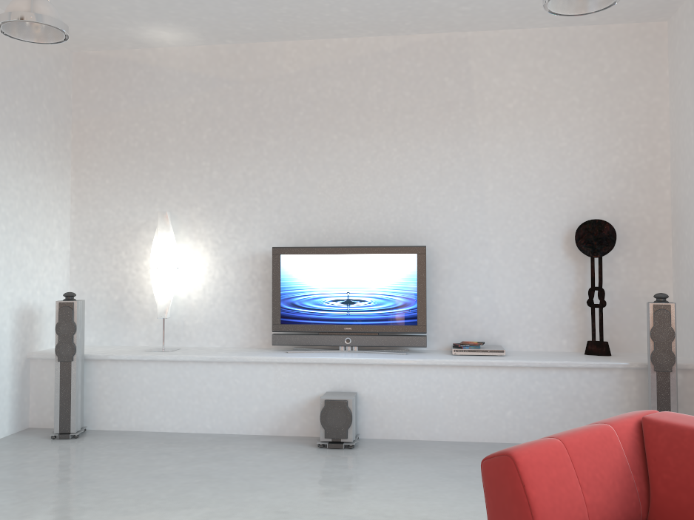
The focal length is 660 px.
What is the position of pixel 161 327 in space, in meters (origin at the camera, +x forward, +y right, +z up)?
(6.20, -1.75, -0.63)

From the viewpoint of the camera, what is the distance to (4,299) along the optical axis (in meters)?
5.39

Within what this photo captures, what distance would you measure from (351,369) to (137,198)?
2.68 metres

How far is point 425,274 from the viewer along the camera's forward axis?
222 inches

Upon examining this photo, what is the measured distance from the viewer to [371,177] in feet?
19.5

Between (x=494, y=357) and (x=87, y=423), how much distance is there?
3.48 meters

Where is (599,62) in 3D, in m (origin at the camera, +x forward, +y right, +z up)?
(5.70, 2.21, 1.72)

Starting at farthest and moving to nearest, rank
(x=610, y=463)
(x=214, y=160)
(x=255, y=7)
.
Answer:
(x=214, y=160) > (x=255, y=7) > (x=610, y=463)

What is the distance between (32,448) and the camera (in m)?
5.03

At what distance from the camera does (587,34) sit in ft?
18.8

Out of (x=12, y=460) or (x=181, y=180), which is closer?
(x=12, y=460)

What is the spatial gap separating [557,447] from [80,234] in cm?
521

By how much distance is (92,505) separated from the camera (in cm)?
379

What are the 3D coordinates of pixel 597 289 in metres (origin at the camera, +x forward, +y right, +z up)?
(5.42, 2.07, -0.24)

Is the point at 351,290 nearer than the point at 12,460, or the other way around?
the point at 12,460

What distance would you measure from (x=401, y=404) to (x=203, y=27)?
366 cm

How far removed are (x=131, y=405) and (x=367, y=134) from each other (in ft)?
10.3

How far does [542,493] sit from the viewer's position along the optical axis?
2.33m

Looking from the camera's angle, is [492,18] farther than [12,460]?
Yes

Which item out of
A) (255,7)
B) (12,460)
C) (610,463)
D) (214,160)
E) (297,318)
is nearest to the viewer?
(610,463)

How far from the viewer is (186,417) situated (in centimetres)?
552

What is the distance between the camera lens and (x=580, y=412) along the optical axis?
5085 mm

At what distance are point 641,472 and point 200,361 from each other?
3.72 m
